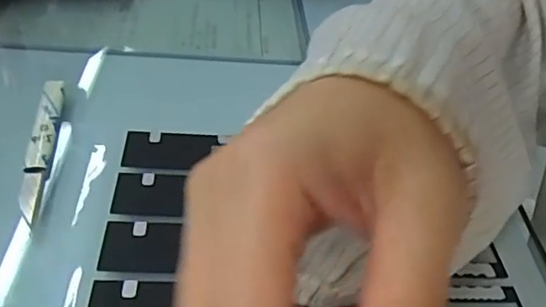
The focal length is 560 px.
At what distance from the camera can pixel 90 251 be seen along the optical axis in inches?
9.52

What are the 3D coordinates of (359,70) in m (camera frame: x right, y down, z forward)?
(0.024, -0.023, 0.156)

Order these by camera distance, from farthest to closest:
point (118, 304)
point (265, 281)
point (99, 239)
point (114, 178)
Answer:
point (114, 178)
point (99, 239)
point (118, 304)
point (265, 281)

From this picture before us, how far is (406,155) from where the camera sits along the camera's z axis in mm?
145

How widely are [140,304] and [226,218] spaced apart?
0.104 m

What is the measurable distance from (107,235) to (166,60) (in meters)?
0.156

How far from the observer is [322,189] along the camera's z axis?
0.138 m

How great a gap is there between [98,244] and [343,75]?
0.144 meters

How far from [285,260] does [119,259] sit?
0.130 meters

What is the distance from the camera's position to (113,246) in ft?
0.805

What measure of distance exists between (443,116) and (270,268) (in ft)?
0.202

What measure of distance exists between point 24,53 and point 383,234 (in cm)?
30.6

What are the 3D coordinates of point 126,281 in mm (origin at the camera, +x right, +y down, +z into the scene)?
(-60, 52, 230)

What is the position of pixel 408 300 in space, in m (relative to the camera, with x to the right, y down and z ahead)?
(0.031, 0.034, 0.130)

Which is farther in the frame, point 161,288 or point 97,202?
point 97,202

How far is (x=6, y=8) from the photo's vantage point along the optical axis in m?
0.401

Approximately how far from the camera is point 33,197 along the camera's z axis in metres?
0.258

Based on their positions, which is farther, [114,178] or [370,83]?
[114,178]

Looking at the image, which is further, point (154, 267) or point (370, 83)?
point (154, 267)

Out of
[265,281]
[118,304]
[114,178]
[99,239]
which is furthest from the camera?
[114,178]

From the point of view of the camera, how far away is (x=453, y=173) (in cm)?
14.7

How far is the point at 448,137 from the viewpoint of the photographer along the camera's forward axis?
15.0 centimetres

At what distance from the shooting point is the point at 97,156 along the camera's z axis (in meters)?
0.292
